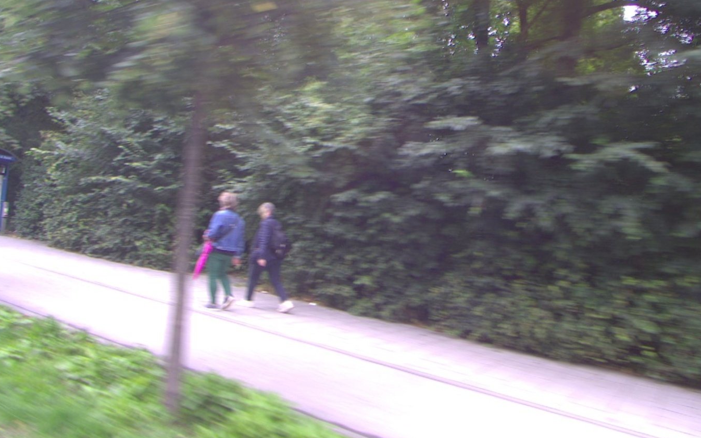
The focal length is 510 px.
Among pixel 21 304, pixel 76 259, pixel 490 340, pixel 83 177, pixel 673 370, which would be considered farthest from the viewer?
pixel 83 177

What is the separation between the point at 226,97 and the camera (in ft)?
11.7

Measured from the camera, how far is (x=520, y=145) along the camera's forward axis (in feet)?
19.2

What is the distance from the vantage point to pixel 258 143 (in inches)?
130

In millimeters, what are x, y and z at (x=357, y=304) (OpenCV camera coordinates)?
(130, 1414, 8708)

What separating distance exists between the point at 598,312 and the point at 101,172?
41.8 ft

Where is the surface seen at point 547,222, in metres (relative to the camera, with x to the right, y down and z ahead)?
(2.43, 0.04, 6.13)

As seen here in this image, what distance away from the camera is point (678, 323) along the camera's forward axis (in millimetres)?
5886

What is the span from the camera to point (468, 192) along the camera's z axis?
6956 millimetres

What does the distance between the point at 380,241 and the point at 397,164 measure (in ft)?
4.71

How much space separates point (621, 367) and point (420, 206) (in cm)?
353

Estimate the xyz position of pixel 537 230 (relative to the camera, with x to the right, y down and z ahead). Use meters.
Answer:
(2.88, 0.17, 7.65)

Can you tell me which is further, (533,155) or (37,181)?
(37,181)

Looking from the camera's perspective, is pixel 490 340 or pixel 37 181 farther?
pixel 37 181

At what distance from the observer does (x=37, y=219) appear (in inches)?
683

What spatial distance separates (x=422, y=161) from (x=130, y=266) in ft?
25.0

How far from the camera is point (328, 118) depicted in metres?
9.13

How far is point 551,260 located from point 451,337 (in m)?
1.78

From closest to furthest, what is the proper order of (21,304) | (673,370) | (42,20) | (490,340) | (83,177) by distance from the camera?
1. (42,20)
2. (673,370)
3. (21,304)
4. (490,340)
5. (83,177)

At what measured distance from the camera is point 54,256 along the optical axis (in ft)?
39.8

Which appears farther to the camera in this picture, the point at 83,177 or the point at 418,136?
the point at 83,177

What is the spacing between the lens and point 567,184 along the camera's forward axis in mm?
6681

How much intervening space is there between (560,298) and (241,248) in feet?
15.0
